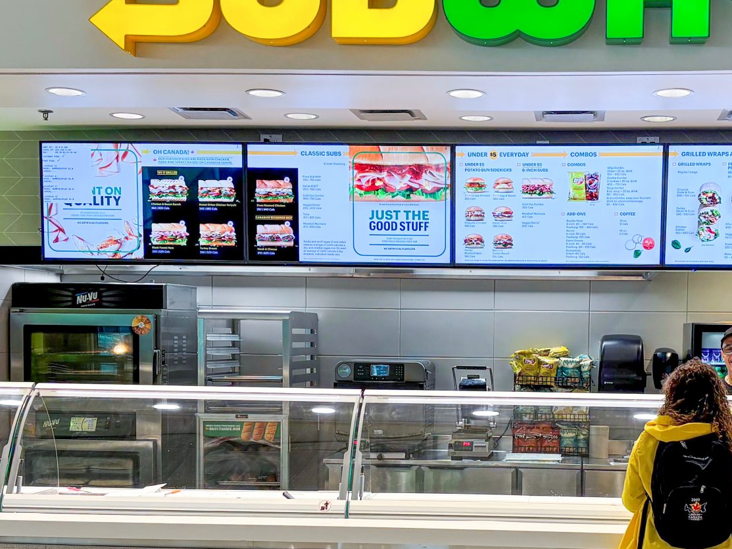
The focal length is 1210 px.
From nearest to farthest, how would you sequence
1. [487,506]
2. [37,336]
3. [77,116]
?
[487,506] < [77,116] < [37,336]

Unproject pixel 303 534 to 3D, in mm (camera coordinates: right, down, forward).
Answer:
(-229, 954, 4395)

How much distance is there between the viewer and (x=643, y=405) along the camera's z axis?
4.45m

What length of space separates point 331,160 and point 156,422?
2163 mm

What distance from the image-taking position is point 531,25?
435 cm

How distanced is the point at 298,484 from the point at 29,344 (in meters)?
2.78

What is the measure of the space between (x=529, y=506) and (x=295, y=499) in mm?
892

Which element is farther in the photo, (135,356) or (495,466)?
(135,356)

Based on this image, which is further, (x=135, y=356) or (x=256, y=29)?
(x=135, y=356)

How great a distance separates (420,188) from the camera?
6.30 metres

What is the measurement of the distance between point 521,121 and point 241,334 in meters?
2.06

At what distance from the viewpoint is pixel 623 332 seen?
22.4 feet

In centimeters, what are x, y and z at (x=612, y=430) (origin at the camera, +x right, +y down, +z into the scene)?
(94, 59, 450)

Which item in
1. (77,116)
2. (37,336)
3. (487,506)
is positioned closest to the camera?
(487,506)

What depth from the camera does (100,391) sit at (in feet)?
15.4

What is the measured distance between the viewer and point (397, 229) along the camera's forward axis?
632 cm

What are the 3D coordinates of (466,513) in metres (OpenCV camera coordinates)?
(0.37, 0.89, 4.41)

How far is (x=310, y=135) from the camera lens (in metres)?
6.58

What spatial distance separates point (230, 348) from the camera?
22.6ft

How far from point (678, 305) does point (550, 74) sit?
8.90 ft

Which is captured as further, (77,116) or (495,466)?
(77,116)

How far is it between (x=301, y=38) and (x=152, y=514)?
1.84 m

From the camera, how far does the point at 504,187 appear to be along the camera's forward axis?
245 inches
